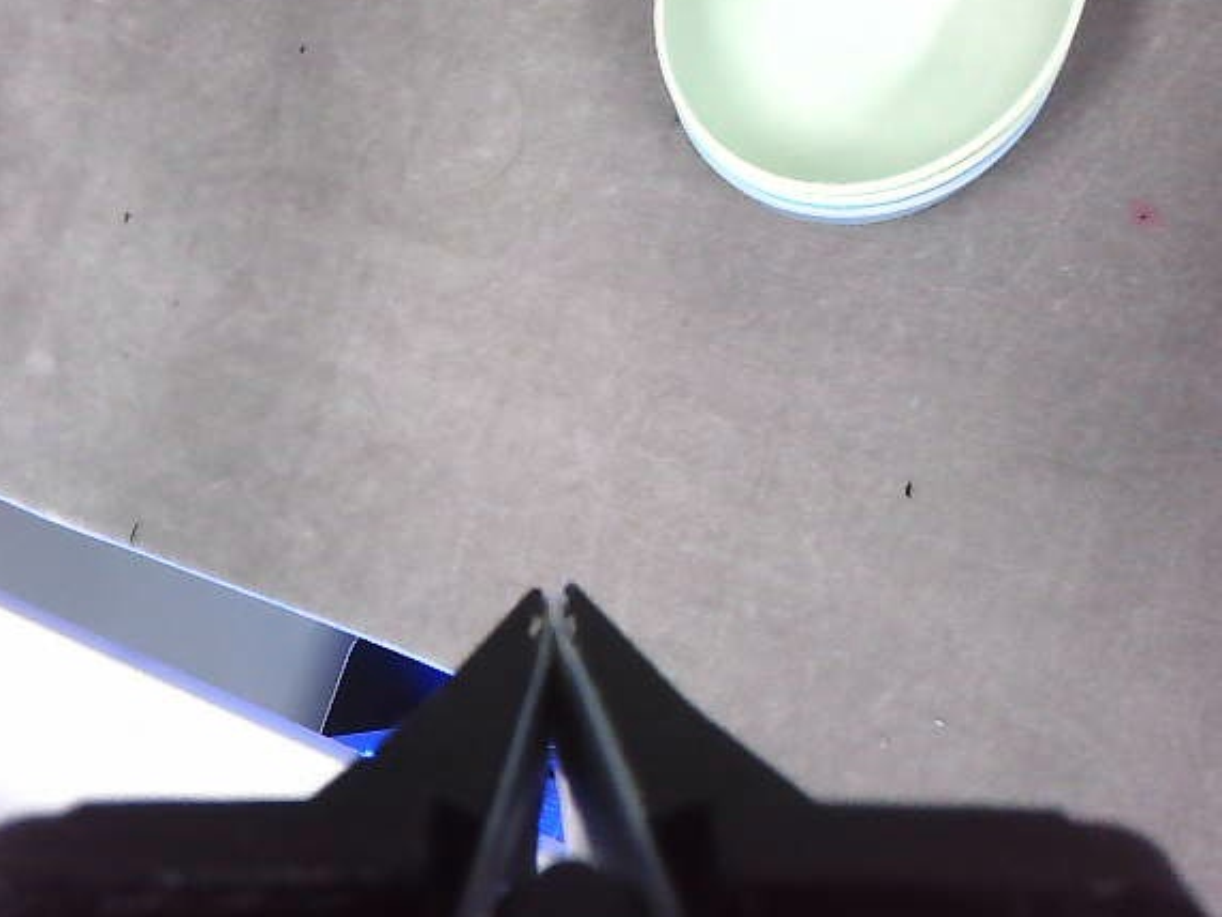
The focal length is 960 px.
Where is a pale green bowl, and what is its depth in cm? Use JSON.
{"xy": [849, 56], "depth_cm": 39.7}
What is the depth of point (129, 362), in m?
0.47
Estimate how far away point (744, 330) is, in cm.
39.7
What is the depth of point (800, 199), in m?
0.34
